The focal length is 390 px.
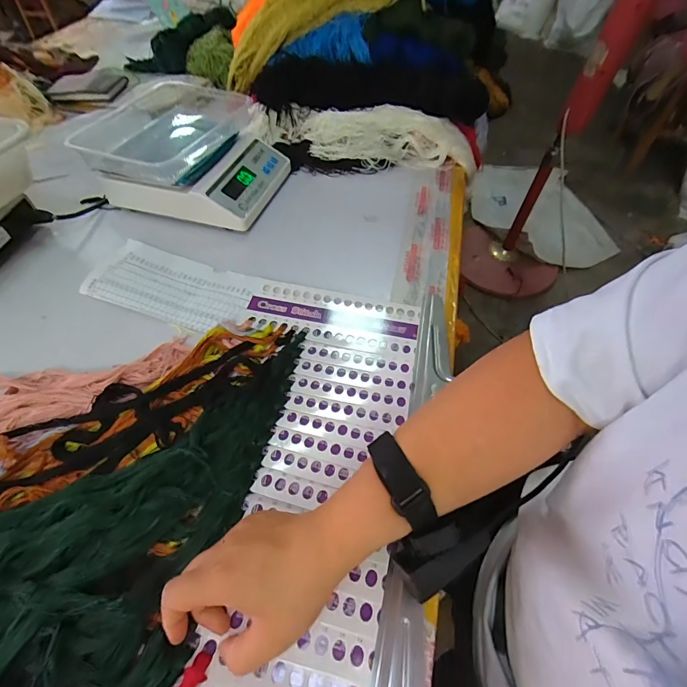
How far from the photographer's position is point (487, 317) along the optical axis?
137.5cm

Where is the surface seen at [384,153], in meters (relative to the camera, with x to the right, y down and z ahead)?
(0.074, -0.345, 0.709)

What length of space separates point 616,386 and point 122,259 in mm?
576

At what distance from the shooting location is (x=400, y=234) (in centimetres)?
64.2

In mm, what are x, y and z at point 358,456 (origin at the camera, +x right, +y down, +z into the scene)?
(14, 110, 379)

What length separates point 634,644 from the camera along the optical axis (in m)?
0.198

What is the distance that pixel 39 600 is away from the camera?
273mm

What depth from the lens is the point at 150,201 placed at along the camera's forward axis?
0.595m

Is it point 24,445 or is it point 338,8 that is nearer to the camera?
point 24,445

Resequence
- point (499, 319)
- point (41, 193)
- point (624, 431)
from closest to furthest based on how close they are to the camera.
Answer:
point (624, 431) → point (41, 193) → point (499, 319)

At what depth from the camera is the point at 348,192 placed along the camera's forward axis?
2.189 feet

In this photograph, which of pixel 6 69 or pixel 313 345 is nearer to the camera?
pixel 313 345

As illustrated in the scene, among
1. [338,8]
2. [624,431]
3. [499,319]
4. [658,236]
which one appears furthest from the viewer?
[658,236]

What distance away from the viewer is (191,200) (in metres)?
0.568

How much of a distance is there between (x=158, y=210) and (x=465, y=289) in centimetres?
109.1

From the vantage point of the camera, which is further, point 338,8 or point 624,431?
point 338,8

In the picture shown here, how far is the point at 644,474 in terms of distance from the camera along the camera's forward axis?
22.6 cm

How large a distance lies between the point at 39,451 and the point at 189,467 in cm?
15.6

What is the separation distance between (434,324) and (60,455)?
0.422 metres

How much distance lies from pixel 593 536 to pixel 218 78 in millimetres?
1112

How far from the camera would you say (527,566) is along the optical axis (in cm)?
29.5

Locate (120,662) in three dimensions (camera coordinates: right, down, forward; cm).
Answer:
(-15.3, 21.8, 26.5)

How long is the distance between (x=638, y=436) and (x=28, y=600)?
1.374 feet
